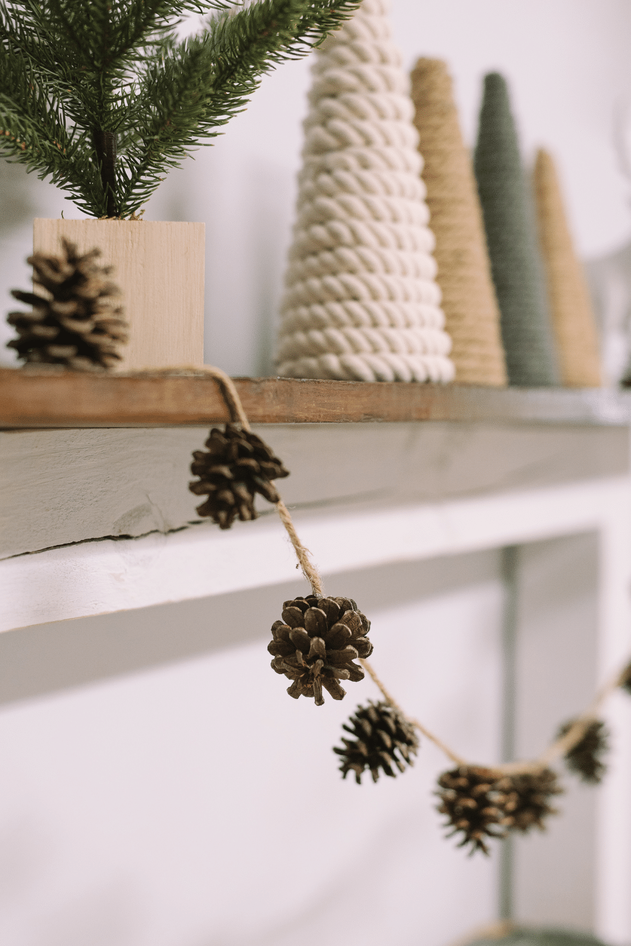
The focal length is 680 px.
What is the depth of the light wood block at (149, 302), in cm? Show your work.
Endpoints: (33, 250), (204, 250)
Real span ≈ 9.3 cm
Span in the image = 204 − 33 = 171 px
Distance = focal length × real span ÷ span in the image = 680 × 9.3 ÷ 171 = 37.0 cm
